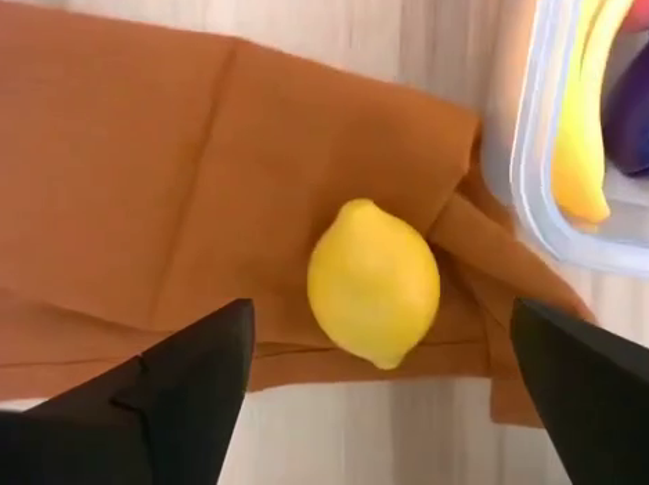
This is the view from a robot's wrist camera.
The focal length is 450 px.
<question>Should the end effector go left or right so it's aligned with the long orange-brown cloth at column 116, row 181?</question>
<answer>left</answer>
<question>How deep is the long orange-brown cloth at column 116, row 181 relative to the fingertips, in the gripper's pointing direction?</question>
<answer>roughly 4.9cm</answer>
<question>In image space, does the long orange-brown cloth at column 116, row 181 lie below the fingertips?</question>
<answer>no</answer>
